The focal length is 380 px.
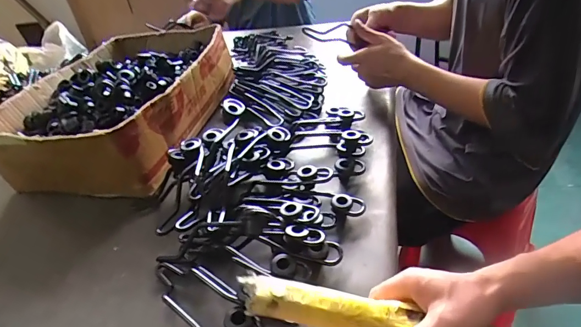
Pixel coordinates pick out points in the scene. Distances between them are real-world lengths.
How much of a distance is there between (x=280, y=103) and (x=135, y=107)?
10.44 inches

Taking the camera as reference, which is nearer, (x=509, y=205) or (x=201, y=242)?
(x=201, y=242)

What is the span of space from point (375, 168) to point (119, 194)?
0.43 metres

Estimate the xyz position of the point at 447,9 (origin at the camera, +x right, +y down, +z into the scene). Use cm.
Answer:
(34.8, -33.9, 82.4)

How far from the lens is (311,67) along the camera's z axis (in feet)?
2.91

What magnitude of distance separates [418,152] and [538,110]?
0.28 m

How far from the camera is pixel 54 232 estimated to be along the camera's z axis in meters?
0.66

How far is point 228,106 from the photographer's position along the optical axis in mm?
635

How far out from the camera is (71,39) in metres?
2.12

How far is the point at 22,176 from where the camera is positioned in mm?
701

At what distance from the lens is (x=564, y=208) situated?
1.48 m

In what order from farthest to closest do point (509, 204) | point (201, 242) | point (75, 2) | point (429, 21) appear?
point (75, 2)
point (429, 21)
point (509, 204)
point (201, 242)

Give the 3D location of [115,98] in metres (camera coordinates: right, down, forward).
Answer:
(-0.304, -0.113, 0.737)

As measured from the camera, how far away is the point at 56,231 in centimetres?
66.0

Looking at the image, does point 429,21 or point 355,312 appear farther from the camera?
point 429,21

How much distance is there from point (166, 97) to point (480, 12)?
0.62 m

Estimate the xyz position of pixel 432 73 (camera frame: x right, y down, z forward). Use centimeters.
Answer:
(26.4, -16.5, 68.5)

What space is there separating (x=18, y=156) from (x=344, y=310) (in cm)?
58.6

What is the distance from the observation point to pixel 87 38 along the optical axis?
2.39 m

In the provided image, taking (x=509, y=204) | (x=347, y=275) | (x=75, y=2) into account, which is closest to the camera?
(x=347, y=275)

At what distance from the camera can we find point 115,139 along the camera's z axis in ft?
1.97

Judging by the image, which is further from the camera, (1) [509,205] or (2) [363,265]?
(1) [509,205]

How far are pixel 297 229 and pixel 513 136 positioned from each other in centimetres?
44.4
